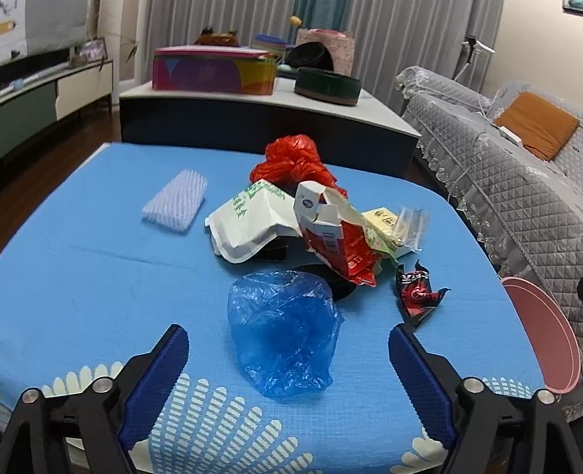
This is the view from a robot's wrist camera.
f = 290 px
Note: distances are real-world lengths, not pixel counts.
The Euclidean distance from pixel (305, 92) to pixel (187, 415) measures 0.574 m.
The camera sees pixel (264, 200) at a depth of 0.294 m.
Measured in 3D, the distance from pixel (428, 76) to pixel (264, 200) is 1.851 m.
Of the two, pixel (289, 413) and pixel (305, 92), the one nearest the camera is pixel (289, 413).
